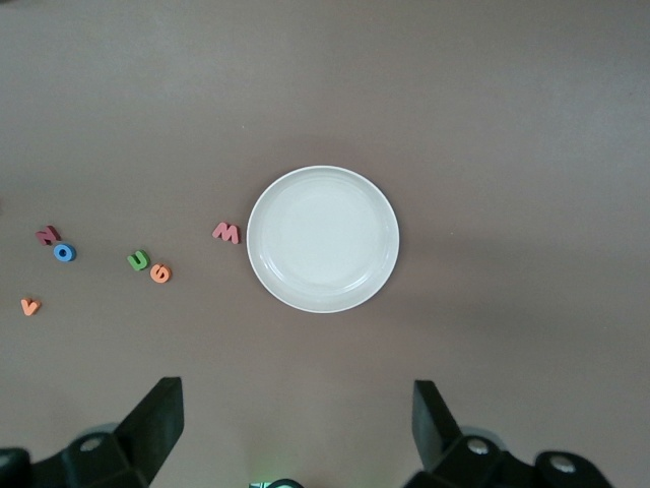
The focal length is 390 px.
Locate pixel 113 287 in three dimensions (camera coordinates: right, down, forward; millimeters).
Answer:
(-310, 60, 566)

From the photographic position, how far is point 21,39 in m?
0.480

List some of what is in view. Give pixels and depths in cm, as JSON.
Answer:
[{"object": "empty beige plate", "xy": [324, 239], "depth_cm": 53.0}]

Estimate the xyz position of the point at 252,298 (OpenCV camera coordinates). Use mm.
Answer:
(-108, 76, 564)

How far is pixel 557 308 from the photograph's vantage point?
553mm

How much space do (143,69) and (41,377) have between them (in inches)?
19.60

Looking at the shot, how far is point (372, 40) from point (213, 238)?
324mm

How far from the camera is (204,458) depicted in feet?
2.122

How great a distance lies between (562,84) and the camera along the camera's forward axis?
18.68 inches

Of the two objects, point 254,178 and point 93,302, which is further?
point 93,302

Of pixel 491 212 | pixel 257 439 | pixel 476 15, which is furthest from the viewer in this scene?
pixel 257 439

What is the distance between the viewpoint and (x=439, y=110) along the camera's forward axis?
486 mm

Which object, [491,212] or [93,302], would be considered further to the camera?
[93,302]

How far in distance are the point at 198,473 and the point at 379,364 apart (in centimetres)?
36.6

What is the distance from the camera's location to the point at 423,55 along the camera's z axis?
470 millimetres

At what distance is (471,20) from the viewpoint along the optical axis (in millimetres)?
459

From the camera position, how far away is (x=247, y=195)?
52.3 centimetres

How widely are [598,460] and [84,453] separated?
0.770 meters
